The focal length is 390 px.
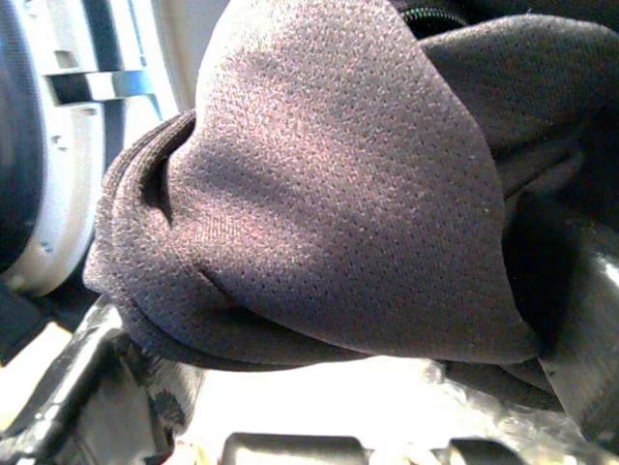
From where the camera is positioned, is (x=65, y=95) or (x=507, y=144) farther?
(x=65, y=95)

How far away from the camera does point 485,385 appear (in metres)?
0.110

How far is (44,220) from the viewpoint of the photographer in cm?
25.6

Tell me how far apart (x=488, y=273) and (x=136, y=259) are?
0.052m

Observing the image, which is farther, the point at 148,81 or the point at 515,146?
the point at 148,81

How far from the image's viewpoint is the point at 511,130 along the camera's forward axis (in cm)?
6.3

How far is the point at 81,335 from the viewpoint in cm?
6.2

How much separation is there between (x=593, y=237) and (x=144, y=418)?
80 mm

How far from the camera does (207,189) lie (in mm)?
61

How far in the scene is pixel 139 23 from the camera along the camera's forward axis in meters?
0.221

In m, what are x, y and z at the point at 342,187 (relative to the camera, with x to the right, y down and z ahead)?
(0.005, -0.006, 0.056)

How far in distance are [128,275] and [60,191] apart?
0.761ft

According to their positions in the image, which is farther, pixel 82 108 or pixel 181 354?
pixel 82 108

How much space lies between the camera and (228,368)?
0.063 m

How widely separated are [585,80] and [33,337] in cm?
35.3

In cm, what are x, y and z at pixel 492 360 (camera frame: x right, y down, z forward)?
(3.1, 2.3, 6.7)

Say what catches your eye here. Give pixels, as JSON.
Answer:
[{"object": "mesh cloth", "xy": [329, 185]}]

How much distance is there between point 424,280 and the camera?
0.186ft
